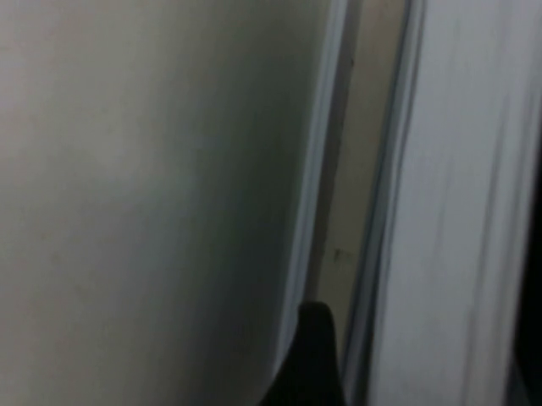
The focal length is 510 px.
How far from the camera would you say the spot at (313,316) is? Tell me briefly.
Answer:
Around 10.1 cm.
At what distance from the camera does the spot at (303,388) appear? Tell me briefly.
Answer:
Looks like 7.5 cm.
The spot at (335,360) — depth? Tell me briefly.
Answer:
Roughly 8.4 cm from the viewpoint.
